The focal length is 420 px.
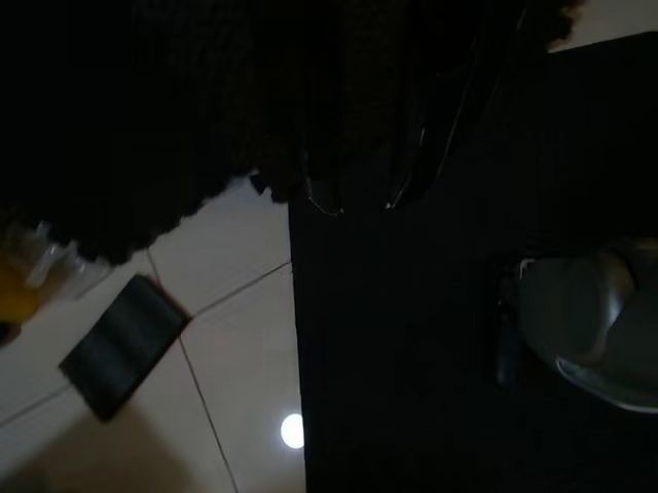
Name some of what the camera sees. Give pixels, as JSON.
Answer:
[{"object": "black mat", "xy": [411, 359]}]

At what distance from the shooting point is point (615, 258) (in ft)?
0.882

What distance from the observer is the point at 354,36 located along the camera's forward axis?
0.300ft

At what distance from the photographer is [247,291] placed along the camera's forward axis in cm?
69.2

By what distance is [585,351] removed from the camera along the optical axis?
0.246 m

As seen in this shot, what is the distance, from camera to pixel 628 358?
8.96 inches

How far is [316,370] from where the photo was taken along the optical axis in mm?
725

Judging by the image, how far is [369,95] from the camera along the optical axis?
10.2cm

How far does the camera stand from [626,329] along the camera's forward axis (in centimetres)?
24.2
